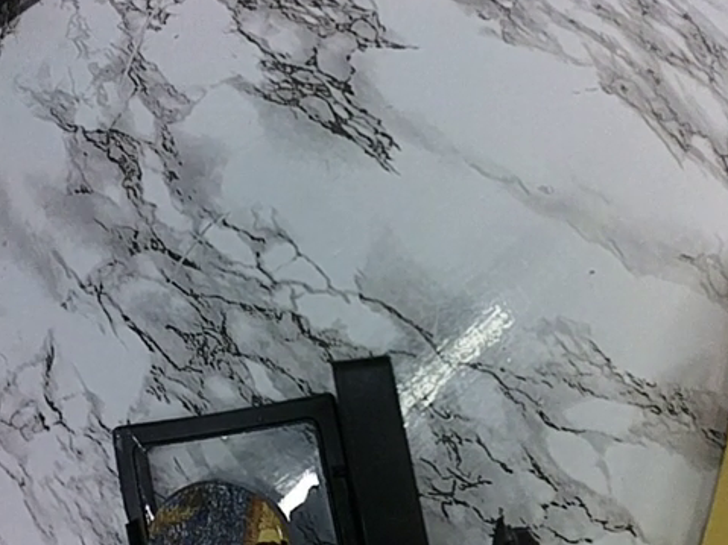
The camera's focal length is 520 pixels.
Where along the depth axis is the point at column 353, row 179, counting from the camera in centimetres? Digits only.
17.7

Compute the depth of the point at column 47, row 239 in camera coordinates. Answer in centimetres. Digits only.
16.9

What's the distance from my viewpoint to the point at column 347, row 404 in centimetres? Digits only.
8.6

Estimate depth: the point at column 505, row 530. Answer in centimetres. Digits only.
14.4

